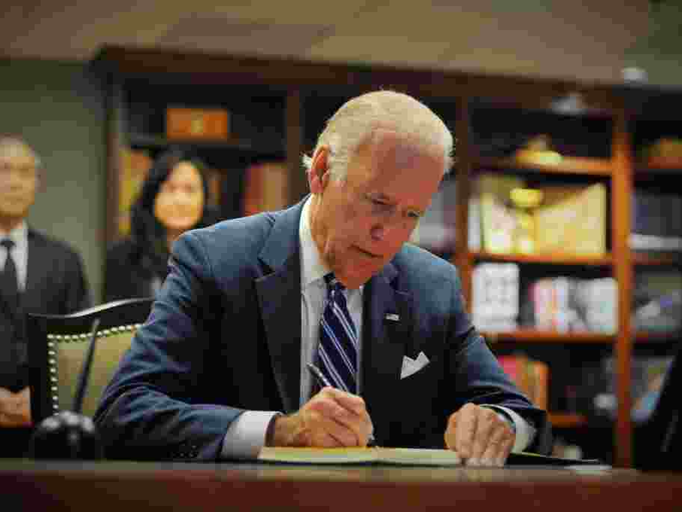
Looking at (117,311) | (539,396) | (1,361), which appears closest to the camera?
(117,311)

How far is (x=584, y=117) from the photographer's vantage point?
248 inches

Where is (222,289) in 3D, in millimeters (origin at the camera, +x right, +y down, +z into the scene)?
(-193, 54, 1714)

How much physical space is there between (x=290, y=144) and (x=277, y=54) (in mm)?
473

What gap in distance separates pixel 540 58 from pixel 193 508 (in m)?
5.12

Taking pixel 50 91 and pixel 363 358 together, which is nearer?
pixel 363 358

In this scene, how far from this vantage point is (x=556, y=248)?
20.1ft

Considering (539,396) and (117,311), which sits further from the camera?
(539,396)

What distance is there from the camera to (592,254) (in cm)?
613

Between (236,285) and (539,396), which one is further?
(539,396)

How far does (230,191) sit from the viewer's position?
227 inches

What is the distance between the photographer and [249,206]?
5661 mm

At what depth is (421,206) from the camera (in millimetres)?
1714

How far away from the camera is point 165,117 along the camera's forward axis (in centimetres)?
565

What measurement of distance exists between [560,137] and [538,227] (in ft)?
2.13

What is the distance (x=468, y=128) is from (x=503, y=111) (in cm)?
42

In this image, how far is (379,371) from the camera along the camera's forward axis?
5.83 ft

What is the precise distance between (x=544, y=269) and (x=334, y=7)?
7.84ft

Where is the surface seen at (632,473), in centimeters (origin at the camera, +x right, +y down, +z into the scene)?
(24, 18, 88)

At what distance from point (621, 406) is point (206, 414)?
196 inches

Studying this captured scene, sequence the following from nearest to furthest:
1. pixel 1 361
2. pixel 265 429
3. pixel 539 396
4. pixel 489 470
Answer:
pixel 489 470, pixel 265 429, pixel 1 361, pixel 539 396

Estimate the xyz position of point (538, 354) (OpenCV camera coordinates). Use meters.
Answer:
(1.18, 0.59, 6.34)

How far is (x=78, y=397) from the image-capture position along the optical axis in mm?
1241
